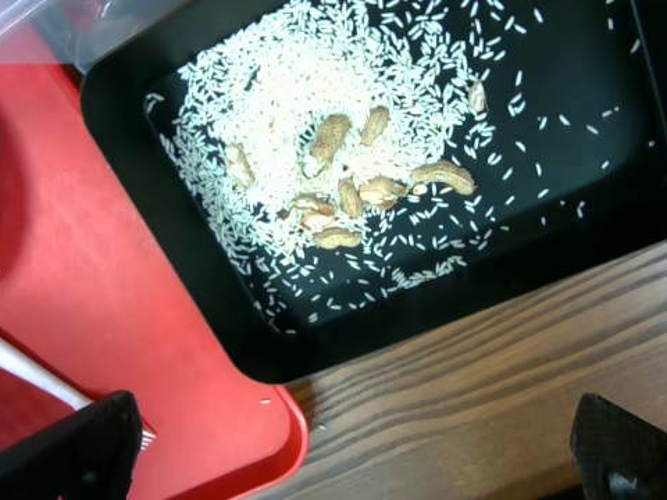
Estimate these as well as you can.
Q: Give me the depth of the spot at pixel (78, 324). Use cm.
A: 30.3cm
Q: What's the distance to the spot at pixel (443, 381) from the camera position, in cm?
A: 28.5cm
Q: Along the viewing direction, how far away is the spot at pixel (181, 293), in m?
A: 0.286m
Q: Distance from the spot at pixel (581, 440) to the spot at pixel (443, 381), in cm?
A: 20.3cm
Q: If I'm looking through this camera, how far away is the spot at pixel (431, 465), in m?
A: 0.308m
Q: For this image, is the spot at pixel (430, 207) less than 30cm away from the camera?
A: yes
